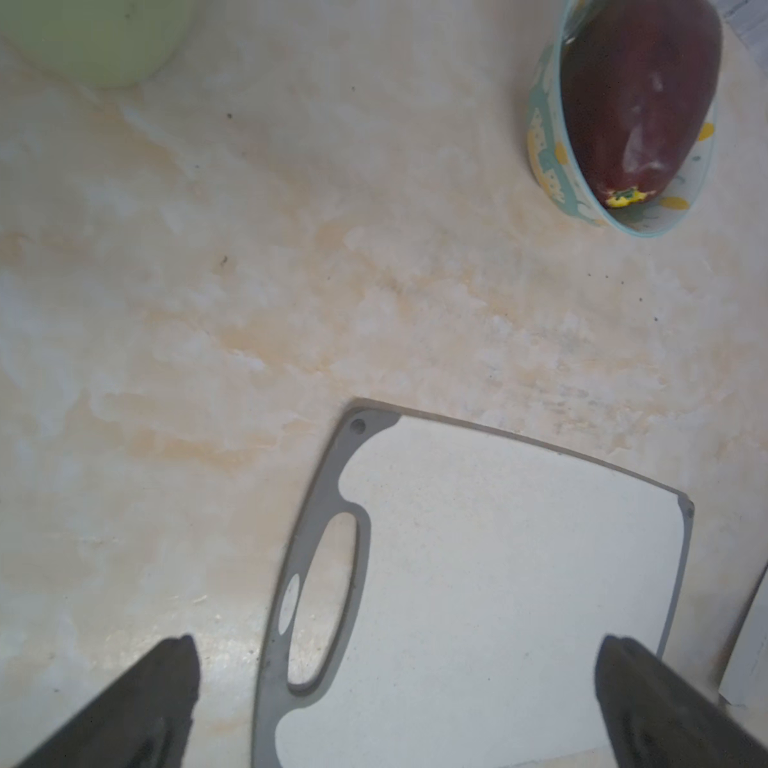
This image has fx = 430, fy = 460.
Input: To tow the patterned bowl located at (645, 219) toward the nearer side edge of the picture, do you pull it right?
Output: yes
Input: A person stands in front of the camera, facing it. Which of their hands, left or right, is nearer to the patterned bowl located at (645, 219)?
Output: left
